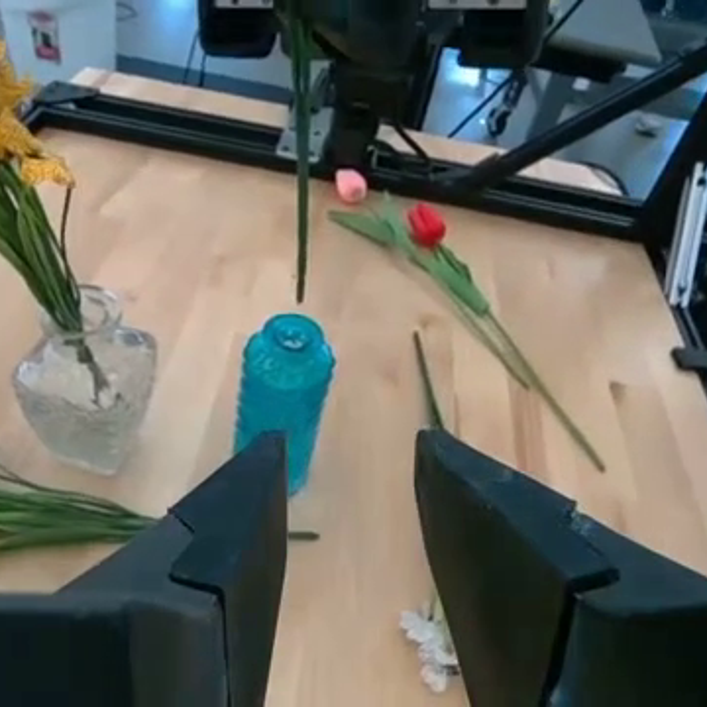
fingers to the blue vase at pixel (285, 366) forward along the gripper's axis	24.0 centimeters
the blue vase at pixel (285, 366) lateral side vs the fingertips	Left
